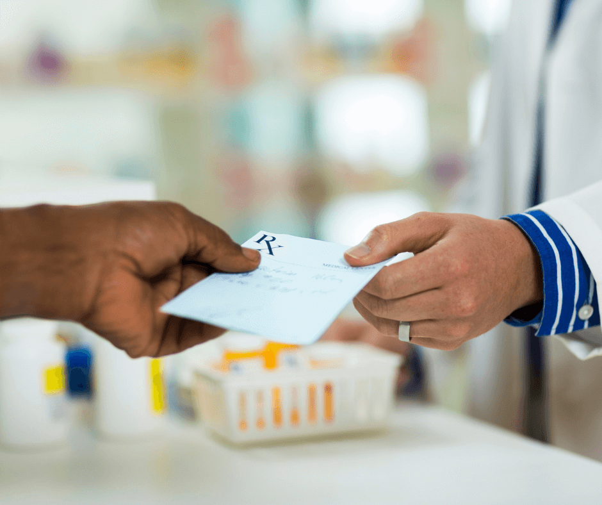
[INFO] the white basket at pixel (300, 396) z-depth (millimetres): 826
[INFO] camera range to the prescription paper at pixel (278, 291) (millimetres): 627
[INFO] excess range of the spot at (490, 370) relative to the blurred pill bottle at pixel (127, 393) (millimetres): 140
